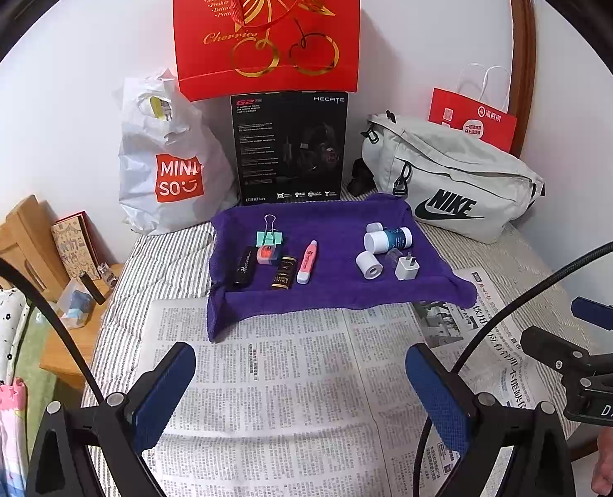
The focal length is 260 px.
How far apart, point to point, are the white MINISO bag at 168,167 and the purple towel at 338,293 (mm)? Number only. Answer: 338
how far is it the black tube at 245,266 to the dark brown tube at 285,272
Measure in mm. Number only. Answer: 61
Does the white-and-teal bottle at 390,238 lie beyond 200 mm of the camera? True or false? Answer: True.
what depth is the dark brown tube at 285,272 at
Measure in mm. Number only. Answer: 355
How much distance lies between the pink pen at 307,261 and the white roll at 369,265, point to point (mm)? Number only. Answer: 90
